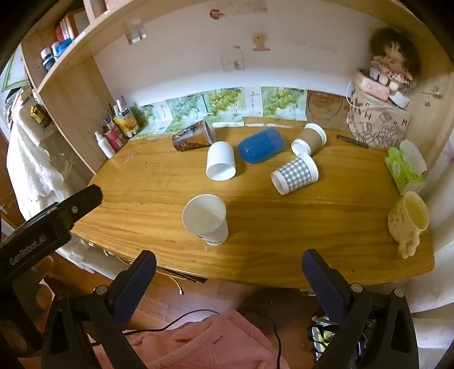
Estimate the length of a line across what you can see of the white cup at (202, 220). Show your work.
True size ≈ 7.0 cm
Edge pixels: (182, 222), (226, 218)
Size in the image = √((226 − 182)² + (222 − 218)²) = 44 px
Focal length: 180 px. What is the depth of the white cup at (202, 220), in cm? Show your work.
Distance from the camera = focal length × true size ÷ size in the image = 180 × 7.0 ÷ 44 = 28.6 cm
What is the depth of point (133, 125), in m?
0.611
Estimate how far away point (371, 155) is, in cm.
38.9
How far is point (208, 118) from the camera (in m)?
0.592
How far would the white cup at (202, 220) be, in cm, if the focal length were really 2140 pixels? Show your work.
Distance from the camera = focal length × true size ÷ size in the image = 2140 × 7.0 ÷ 44 = 340.5 cm
